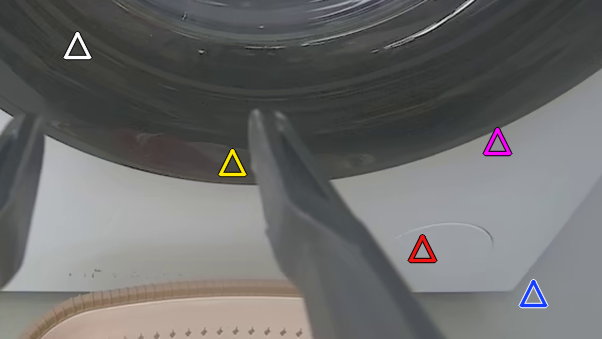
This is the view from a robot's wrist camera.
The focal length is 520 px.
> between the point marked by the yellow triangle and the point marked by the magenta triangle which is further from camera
The point marked by the magenta triangle.
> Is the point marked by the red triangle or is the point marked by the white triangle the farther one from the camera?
The point marked by the red triangle.
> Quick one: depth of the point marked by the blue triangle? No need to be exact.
668 mm.
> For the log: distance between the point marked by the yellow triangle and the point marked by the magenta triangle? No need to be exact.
212 mm.
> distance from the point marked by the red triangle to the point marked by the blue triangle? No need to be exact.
201 mm.
